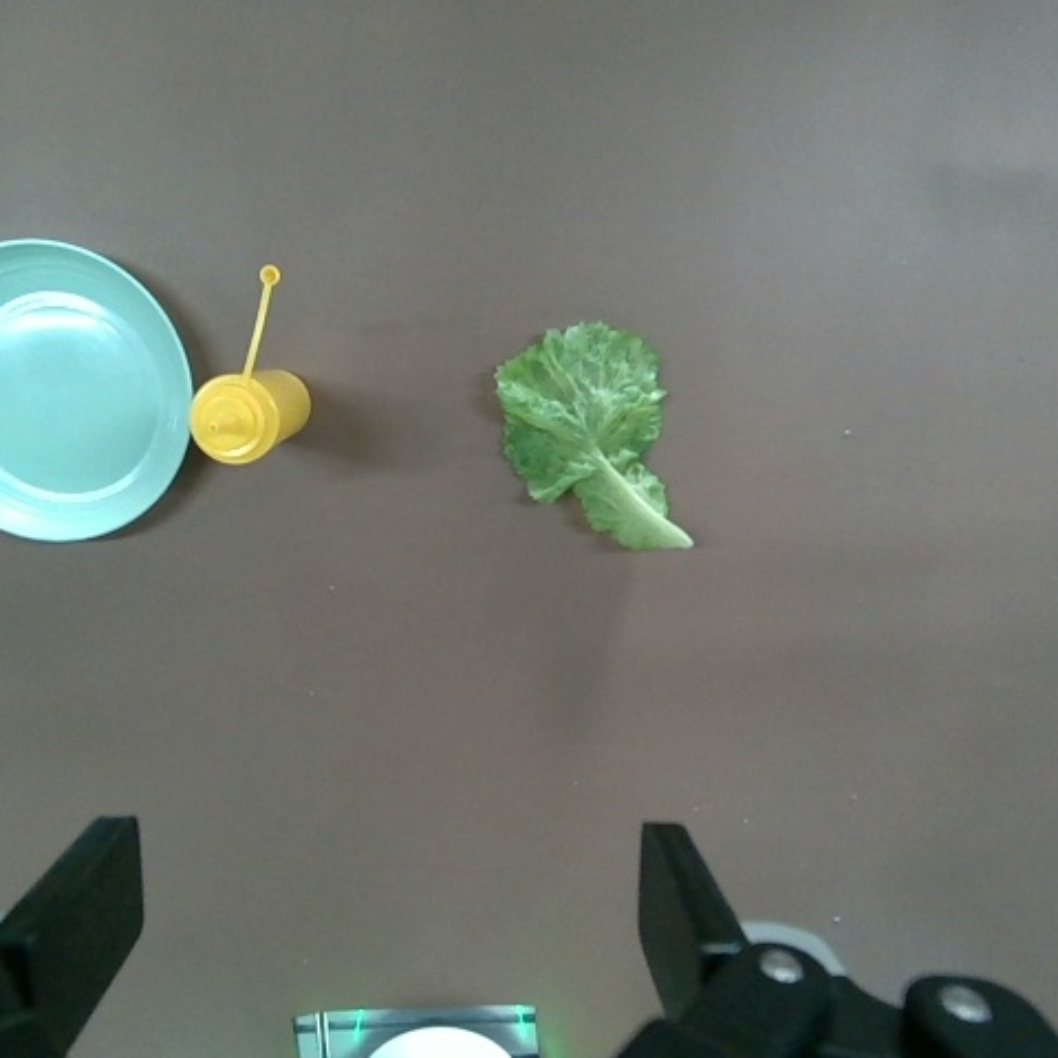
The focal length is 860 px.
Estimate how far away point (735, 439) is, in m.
0.598
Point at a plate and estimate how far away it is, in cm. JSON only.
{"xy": [40, 362], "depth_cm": 58.0}
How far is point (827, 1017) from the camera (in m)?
0.097
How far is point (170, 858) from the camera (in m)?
0.664
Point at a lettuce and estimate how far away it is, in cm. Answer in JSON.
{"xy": [578, 395], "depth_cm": 57.6}
